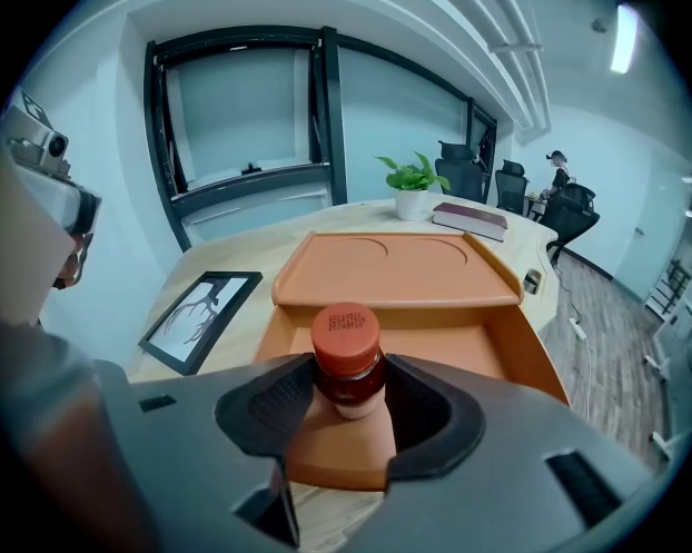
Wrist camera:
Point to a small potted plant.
(412, 175)
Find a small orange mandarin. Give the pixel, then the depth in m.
The camera can't see the small orange mandarin from here.
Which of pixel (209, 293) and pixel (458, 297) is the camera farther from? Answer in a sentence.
That would be pixel (209, 293).
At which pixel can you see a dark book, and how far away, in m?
(468, 220), 0.409 meters
